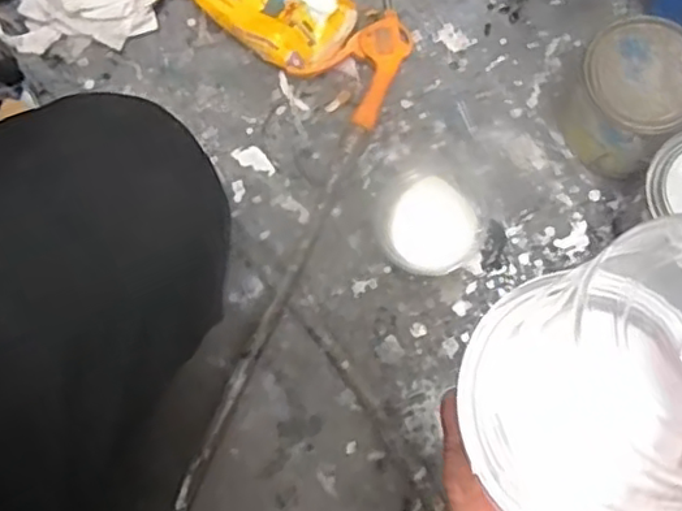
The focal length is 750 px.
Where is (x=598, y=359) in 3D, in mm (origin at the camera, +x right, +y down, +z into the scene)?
(76, 30, 218)

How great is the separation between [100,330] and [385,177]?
15.77 inches

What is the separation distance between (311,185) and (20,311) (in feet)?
1.329

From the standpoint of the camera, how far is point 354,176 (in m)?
0.750

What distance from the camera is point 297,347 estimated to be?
28.21 inches

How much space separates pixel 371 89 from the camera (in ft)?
2.453

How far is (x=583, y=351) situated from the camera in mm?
218

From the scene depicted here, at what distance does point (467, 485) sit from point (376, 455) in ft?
1.511

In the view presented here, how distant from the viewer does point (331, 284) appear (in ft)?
2.357

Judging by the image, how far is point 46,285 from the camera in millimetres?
379

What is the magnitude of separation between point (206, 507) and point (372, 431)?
15.7cm

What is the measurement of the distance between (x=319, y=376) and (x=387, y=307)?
3.43 inches

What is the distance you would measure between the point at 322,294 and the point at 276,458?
14.9 centimetres

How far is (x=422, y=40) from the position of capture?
0.765m

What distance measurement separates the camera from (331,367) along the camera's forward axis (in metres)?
0.713

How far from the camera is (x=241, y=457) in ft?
2.324

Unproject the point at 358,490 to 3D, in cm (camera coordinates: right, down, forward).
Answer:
(2.0, 20.4, 69.3)

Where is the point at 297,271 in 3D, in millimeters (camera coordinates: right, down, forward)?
(-38, 12, 715)
